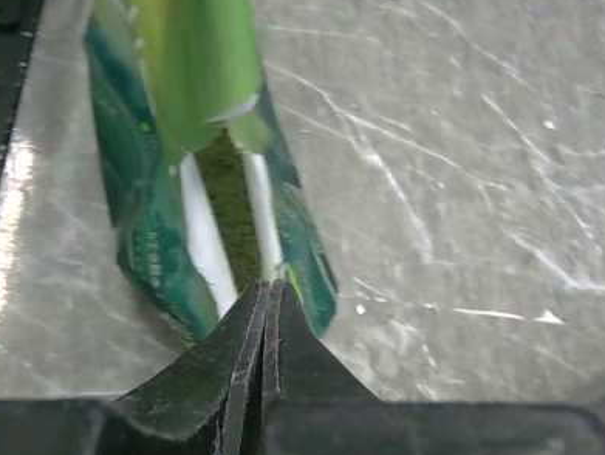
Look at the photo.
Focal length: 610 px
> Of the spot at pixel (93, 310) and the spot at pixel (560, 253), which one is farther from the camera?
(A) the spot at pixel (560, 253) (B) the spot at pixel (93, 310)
A
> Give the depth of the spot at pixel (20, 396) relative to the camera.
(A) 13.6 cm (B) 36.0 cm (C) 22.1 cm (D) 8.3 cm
B
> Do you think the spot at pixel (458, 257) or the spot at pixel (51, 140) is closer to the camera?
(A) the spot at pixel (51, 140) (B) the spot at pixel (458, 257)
A
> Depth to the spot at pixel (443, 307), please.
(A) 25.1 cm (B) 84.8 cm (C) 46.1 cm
C
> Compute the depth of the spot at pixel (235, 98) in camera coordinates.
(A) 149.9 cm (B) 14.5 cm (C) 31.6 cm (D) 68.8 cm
B
